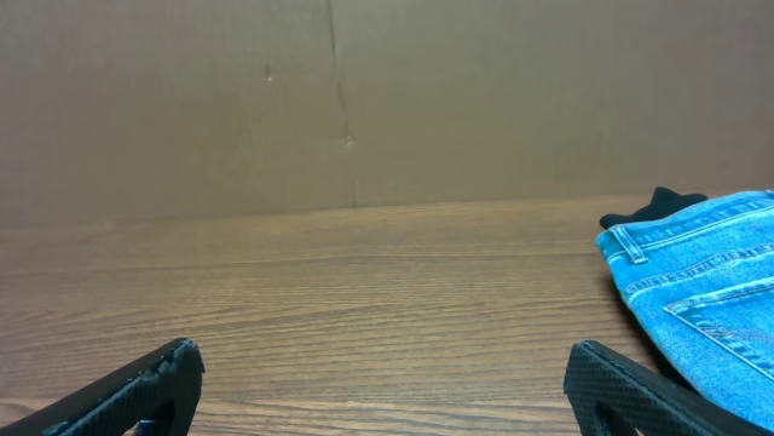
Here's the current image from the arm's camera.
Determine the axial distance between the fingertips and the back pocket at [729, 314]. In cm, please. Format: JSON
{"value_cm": 17.1}
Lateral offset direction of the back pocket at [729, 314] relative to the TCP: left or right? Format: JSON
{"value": "right"}
